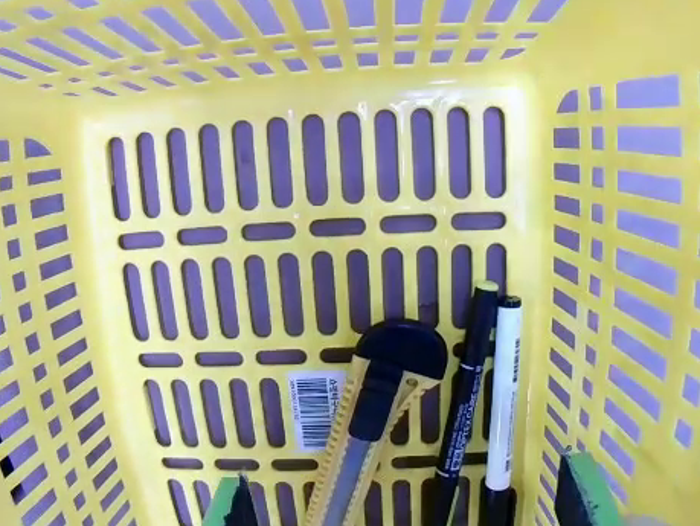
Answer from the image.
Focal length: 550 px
the spot at pixel (395, 246) observed depth (mm):
218
the spot at pixel (397, 281) camera distance (mm):
222
the spot at pixel (258, 293) depth value (mm):
225
3D dist the spot at pixel (447, 215) to the spot at pixel (597, 148) (mm):
67
viewer distance to the spot at pixel (664, 192) (mm):
131
the spot at pixel (677, 360) distance to camera (mm):
129
the spot at pixel (395, 246) distance from the spot at pixel (397, 281) (mm):
14
